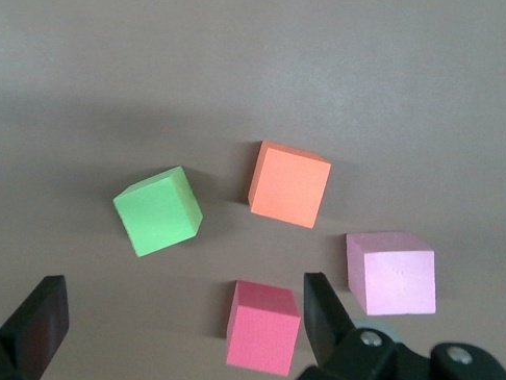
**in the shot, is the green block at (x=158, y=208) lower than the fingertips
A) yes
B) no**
B

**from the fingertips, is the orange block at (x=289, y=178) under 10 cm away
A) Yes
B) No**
B

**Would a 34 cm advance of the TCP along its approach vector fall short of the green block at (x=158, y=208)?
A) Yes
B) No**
B

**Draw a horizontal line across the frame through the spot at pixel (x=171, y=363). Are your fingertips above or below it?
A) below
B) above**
B

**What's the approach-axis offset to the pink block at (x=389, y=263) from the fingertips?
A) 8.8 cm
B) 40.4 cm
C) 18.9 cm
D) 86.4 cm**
C

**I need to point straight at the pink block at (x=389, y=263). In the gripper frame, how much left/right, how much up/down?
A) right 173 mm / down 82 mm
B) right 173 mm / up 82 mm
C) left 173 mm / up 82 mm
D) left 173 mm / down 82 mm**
A

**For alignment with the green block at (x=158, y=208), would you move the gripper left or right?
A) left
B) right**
A

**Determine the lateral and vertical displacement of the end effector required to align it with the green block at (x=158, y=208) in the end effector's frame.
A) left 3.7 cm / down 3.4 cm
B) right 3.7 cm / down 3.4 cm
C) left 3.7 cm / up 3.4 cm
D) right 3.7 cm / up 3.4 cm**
A

